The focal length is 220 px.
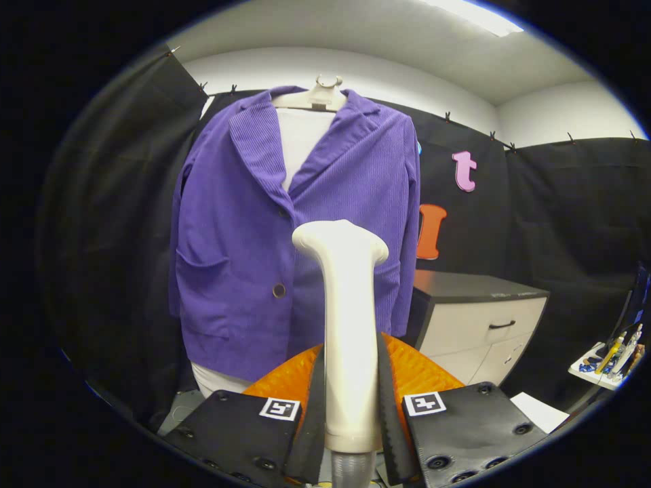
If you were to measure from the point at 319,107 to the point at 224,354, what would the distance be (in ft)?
1.78

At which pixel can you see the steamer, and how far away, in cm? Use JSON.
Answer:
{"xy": [344, 326], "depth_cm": 11.4}

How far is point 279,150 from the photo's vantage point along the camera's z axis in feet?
1.08

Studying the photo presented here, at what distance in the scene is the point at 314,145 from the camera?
34.6 centimetres

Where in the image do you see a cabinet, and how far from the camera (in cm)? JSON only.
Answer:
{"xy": [477, 318], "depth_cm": 37.9}

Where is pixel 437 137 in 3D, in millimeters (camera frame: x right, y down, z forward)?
(627, -732, 1047)

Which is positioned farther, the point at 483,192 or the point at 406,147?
the point at 483,192

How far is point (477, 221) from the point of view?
1042mm

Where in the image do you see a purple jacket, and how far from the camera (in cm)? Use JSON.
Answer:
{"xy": [233, 257], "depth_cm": 31.5}

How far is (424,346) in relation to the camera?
37.0 cm

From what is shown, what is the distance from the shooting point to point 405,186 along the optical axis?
352 mm

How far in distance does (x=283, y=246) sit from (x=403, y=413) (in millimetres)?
283

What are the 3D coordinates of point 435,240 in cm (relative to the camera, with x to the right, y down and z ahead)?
(56.4, -2.2, 104.4)

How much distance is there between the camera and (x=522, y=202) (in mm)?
985

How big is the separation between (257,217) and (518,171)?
1.67 m

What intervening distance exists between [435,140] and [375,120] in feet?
3.17

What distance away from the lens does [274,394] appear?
7.1 centimetres

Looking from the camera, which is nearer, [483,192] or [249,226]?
[249,226]

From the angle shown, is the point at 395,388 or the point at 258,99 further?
the point at 258,99

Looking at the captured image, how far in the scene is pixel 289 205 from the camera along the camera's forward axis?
1.021 feet
